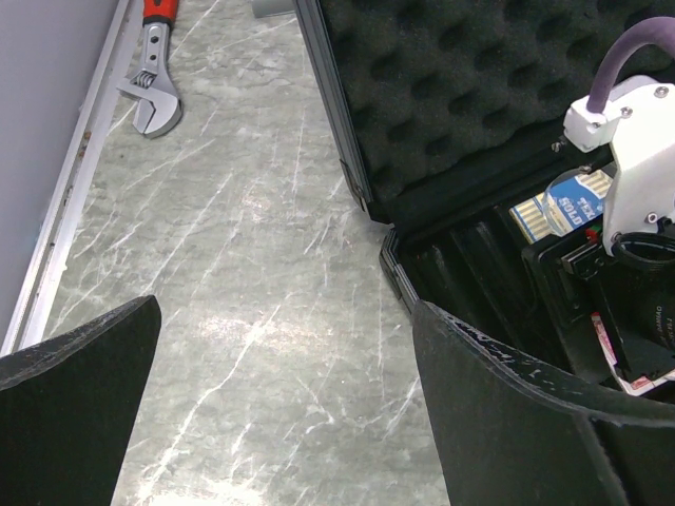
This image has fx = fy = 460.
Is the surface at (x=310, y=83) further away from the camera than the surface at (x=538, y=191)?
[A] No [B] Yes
[B]
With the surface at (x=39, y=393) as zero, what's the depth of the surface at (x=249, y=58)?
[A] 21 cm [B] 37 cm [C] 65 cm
[B]
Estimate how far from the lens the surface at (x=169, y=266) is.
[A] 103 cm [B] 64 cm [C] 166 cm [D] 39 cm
[D]
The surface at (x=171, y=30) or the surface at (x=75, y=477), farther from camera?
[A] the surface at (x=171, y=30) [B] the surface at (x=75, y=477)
[A]
